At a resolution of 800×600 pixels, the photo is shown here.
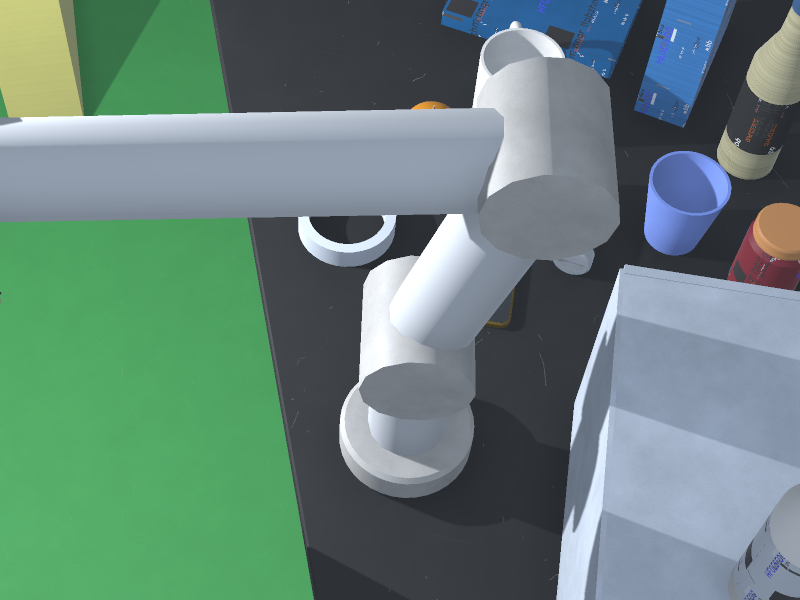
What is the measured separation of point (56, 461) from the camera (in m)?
2.037

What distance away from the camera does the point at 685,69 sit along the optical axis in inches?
53.65

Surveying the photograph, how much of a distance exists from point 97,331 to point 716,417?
54.52 inches

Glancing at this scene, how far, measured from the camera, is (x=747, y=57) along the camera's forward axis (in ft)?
4.890

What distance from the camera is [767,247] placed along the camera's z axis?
4.031ft

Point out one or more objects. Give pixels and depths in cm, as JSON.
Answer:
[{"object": "jar", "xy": [770, 249], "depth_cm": 122.8}]

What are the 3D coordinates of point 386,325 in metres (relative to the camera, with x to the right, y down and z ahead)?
(-0.010, 0.019, 1.024)

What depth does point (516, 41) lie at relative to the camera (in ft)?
4.526

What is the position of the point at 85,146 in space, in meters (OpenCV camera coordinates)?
(-0.199, -0.097, 0.849)

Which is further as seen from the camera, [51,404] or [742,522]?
[51,404]

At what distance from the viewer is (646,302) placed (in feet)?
3.404

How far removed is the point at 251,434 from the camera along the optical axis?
208.1 cm

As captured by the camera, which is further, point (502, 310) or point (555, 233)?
point (502, 310)

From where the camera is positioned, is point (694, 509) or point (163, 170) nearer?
point (163, 170)

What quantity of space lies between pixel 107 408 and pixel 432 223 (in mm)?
930

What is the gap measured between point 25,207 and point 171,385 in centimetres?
128.0

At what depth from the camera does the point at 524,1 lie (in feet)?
4.880

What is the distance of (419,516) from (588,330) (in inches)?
10.02
